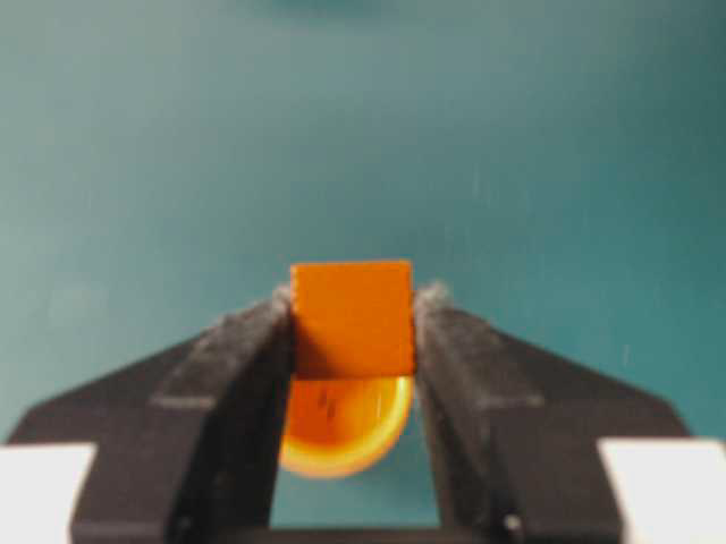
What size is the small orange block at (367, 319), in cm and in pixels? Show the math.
Real size ≈ 2.5 cm
Opposite edges: (295, 322), (412, 318)
Size in pixels = √((412 - 295)² + (322 - 318)²) = 117 px
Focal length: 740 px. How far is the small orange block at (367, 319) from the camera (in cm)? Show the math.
Depth = focal length · real size / size in pixels = 740 · 2.5 / 117 = 15.8 cm
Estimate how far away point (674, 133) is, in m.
0.362
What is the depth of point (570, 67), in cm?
37.0
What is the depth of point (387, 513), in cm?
29.8
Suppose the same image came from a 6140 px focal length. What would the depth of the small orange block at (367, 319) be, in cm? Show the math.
Depth = focal length · real size / size in pixels = 6140 · 2.5 / 117 = 131.2 cm
